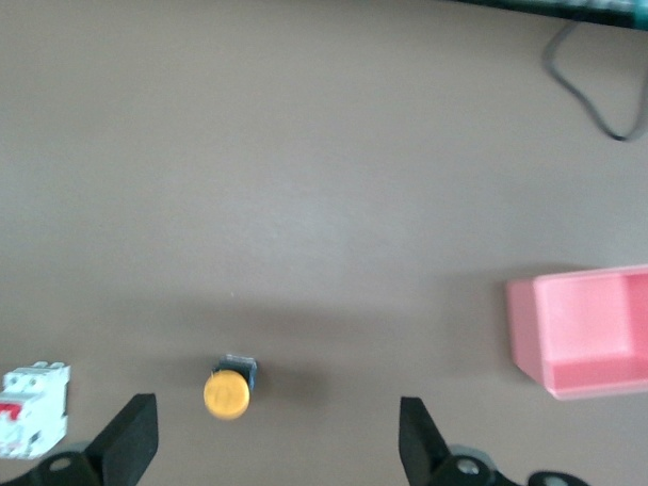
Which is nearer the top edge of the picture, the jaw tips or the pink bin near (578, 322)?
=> the pink bin near (578, 322)
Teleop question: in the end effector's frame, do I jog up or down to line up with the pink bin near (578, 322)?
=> down
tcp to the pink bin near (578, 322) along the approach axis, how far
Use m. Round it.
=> 0.28
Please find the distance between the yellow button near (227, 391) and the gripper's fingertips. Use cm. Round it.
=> 19
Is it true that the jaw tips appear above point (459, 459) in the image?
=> yes
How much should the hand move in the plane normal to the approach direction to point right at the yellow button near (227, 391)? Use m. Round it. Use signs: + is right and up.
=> [-0.05, -0.07]
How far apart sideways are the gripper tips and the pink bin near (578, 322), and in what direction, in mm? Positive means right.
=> 306
